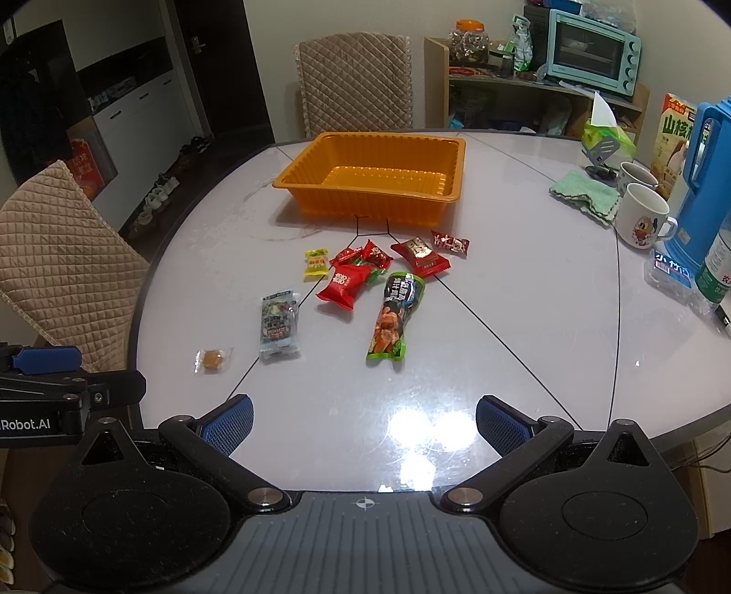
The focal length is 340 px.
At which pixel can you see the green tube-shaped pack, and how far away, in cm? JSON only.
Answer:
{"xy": [395, 315], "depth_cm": 35.6}

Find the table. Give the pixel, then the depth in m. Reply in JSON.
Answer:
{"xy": [526, 329], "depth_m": 0.363}

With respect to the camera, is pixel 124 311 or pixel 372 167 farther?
pixel 124 311

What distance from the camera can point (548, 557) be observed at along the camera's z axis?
37 mm

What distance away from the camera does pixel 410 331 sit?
378 millimetres

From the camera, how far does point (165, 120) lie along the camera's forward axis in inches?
85.45

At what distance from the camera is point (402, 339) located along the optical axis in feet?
1.183

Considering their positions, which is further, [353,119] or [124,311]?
[353,119]

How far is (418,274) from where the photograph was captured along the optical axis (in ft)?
1.345

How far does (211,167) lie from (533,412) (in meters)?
2.864

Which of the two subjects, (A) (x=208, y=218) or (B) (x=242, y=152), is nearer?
(A) (x=208, y=218)

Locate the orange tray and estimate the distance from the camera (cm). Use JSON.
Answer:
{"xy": [370, 176], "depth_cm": 59.0}

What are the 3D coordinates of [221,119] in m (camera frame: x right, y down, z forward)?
(-1.397, -1.910, 2.710)

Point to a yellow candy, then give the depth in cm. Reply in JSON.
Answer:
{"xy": [316, 263], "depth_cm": 44.2}

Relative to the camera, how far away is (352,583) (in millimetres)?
37

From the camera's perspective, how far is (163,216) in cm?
204.1

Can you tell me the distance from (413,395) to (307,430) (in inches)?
4.32

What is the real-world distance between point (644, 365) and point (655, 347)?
4.3 cm

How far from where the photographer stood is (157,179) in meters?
2.201

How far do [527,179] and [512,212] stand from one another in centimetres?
13.3

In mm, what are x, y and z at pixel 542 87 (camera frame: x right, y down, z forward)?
(637, -825, 903)
